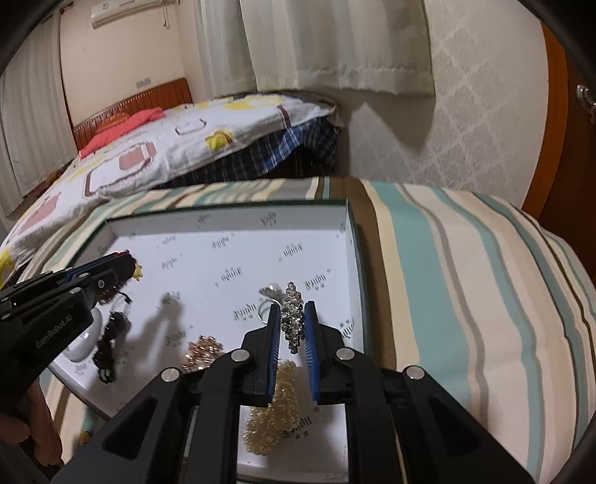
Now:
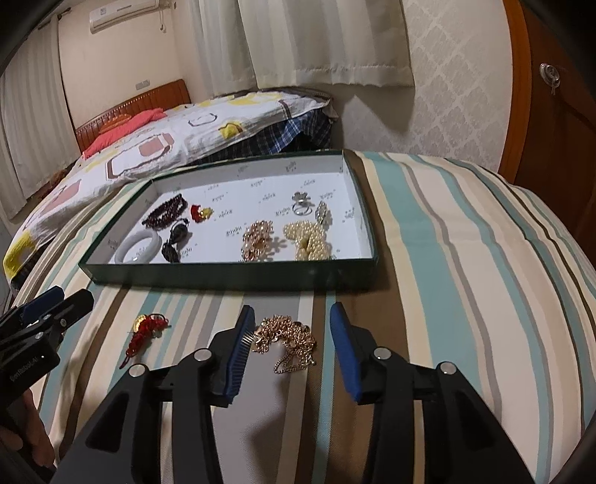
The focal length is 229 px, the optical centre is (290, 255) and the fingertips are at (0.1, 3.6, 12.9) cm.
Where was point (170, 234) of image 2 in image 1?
[109, 319]
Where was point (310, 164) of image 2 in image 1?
[295, 217]
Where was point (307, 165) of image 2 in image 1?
[291, 218]
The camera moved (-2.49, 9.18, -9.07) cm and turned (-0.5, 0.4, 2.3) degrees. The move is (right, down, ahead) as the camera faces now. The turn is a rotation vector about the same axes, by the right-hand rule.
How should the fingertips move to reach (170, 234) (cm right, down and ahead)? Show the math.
Same point in image 1: (109, 319)
Lens distortion: too large to triangulate
Estimated depth: about 23.7 cm
Right of the camera: about -13.9 cm
Down from the camera: about -2.4 cm
Offset = (right, down, depth) - fingertips = (-13.9, -2.4, 23.7) - (0.1, 3.6, 12.9) = (-14.0, -6.0, 10.8) cm
Between the fingers? no
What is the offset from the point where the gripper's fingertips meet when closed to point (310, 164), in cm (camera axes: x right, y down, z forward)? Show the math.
Same point in image 1: (295, 217)
Lens distortion: too large to triangulate
Estimated depth: about 31.0 cm
Right of the camera: about 2.8 cm
Down from the camera: about -13.0 cm
Offset = (right, down, depth) - fingertips = (2.8, -13.0, 31.0) - (0.1, 3.6, 12.9) = (2.7, -16.6, 18.1) cm
Between the fingers? no
